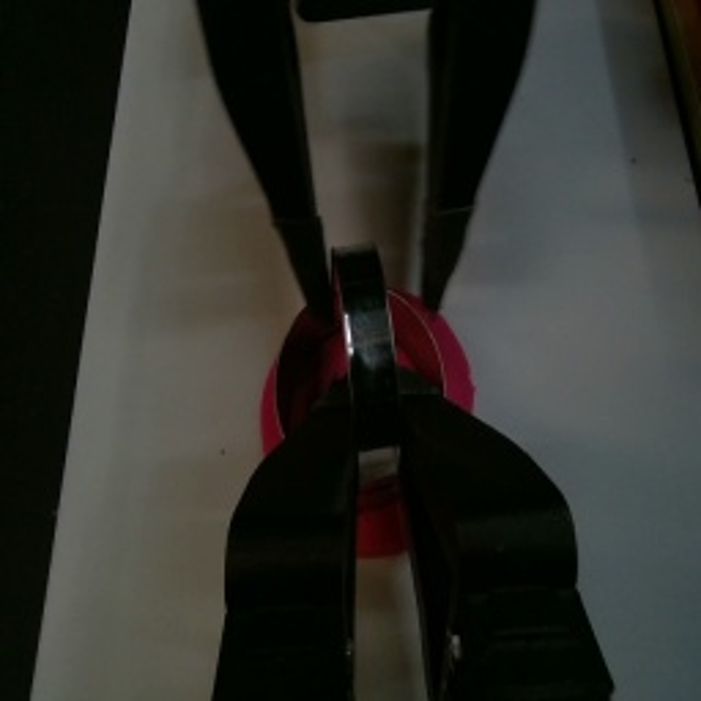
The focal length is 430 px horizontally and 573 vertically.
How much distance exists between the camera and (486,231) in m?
0.173

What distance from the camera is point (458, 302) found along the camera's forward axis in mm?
168

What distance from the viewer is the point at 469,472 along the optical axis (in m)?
0.084

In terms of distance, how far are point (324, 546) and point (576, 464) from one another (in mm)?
120

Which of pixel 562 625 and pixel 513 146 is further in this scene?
pixel 513 146

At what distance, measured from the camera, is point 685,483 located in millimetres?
150

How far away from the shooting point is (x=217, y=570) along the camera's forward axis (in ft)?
0.518

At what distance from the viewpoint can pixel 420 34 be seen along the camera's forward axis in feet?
0.626

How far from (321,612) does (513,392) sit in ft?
0.373

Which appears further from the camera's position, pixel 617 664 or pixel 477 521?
pixel 617 664

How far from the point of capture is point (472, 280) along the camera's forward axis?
16.9 centimetres

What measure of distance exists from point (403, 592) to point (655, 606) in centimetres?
8.5

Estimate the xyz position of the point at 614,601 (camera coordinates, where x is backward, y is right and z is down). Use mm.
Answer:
(-145, 91, 64)

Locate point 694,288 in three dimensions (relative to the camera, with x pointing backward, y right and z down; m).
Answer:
(-0.162, 0.132, -0.018)

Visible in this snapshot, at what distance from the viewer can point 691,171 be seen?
6.74 inches

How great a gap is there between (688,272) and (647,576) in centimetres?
8.7

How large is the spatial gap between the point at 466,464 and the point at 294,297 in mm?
106

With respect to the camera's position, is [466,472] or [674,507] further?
[674,507]

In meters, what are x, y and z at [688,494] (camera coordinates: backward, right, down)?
(-0.149, 0.120, 0.038)

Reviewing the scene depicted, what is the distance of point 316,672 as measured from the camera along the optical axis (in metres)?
0.064

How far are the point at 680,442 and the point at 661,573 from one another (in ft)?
0.117
